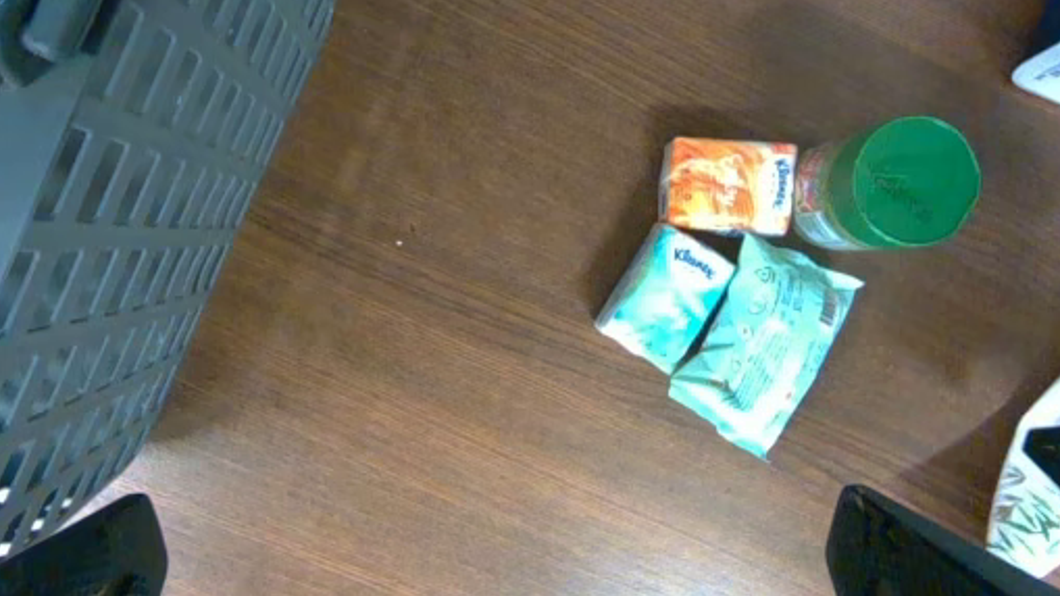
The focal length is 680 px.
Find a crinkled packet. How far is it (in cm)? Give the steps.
Location: (742, 382)
Endpoints: (717, 427), (807, 258)
Apparent size = sqrt((807 - 717)^2 + (427 - 258)^2) = 191 px
Actual size: about 11.2 cm
Distance from the camera = focal length * actual size / apparent size = 680 * 11.2 / 191 = 39.9 cm
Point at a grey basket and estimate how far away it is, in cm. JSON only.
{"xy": [15, 326], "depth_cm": 19.5}
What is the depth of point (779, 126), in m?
0.421
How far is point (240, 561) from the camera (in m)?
0.422
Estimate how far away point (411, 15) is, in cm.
41.2
